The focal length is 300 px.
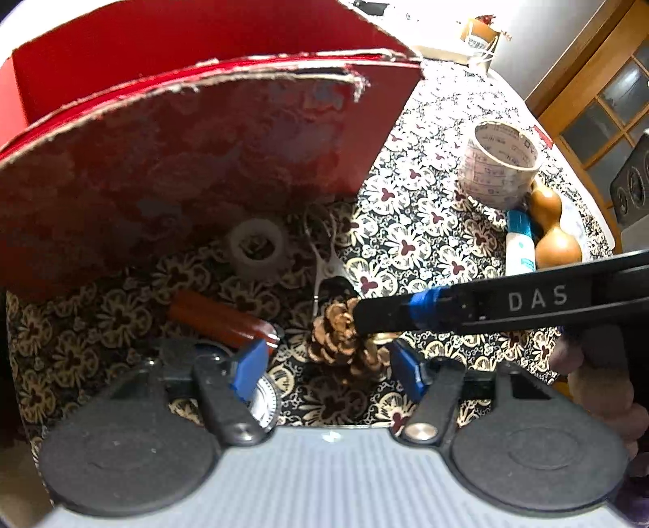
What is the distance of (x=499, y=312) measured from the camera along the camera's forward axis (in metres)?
0.087

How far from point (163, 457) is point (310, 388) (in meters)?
0.137

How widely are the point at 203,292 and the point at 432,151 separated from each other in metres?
0.259

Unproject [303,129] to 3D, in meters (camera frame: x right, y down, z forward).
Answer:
(-0.016, -0.071, 0.141)

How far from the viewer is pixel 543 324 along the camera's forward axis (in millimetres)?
76

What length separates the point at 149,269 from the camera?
17.6 centimetres

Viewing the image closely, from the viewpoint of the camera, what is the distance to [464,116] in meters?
0.350

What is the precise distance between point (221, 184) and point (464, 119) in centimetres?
34.5

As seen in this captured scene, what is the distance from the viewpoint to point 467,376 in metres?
0.094

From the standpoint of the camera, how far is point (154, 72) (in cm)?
20.0

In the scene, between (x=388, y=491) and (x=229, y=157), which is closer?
(x=388, y=491)

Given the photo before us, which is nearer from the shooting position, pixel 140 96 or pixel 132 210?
pixel 140 96

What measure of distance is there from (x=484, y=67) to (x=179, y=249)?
35.50 inches

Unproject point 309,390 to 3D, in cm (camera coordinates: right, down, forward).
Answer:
(-1.6, 7.4, 17.4)

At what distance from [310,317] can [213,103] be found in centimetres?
13.9

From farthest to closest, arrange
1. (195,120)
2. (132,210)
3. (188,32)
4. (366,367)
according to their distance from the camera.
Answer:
1. (188,32)
2. (366,367)
3. (132,210)
4. (195,120)

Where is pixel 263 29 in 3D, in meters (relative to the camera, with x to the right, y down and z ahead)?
(-0.068, -0.231, 0.216)

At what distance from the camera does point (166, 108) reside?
9.0 cm

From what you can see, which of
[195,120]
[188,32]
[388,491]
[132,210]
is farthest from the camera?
[188,32]

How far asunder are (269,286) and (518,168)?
0.754ft

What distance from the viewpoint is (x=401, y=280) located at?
221 millimetres

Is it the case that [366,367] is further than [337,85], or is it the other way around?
[366,367]

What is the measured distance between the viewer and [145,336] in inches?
6.29
